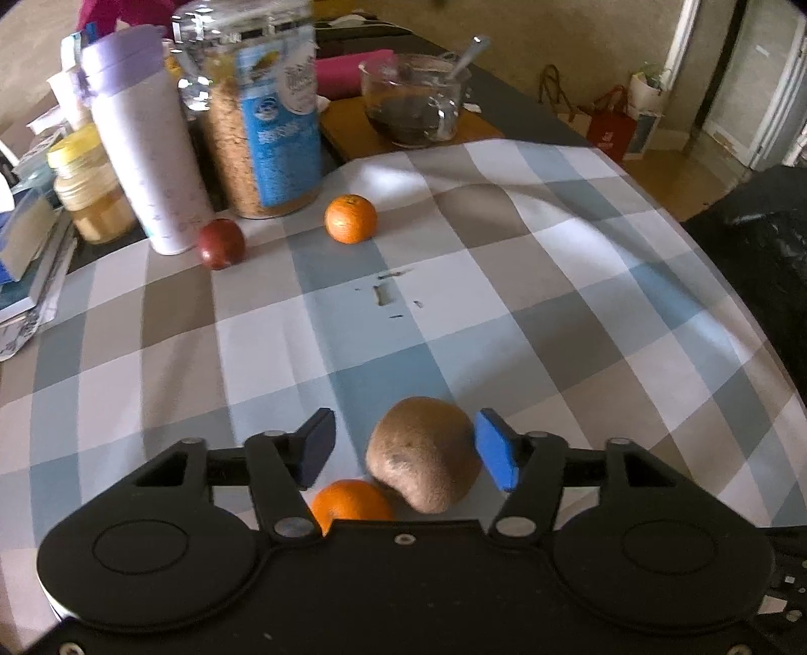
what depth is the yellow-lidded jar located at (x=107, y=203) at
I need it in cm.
24.7 cm
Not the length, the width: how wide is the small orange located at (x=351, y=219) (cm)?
3.9 cm
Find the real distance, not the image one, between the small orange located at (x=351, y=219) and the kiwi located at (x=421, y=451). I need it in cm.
17.6 cm
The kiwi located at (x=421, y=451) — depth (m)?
0.153 m
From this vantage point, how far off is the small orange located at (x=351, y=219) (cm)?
26.2 cm
